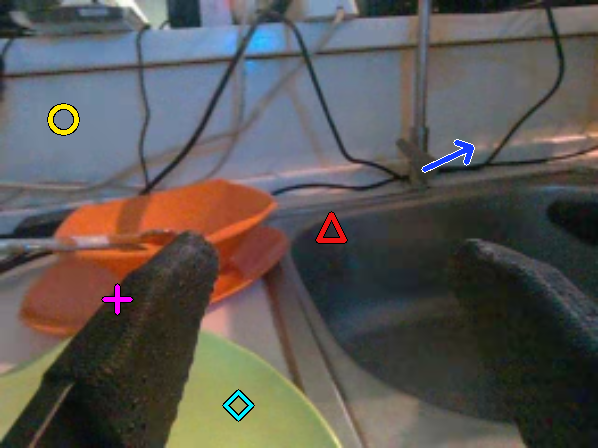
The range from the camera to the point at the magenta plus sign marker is 7 cm.
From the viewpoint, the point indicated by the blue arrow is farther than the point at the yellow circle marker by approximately 16 cm.
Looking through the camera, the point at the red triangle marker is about 48 cm away.
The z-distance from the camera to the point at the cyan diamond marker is 19 cm.
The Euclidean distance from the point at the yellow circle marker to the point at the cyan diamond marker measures 42 cm.
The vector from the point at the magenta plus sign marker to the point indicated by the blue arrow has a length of 63 cm.
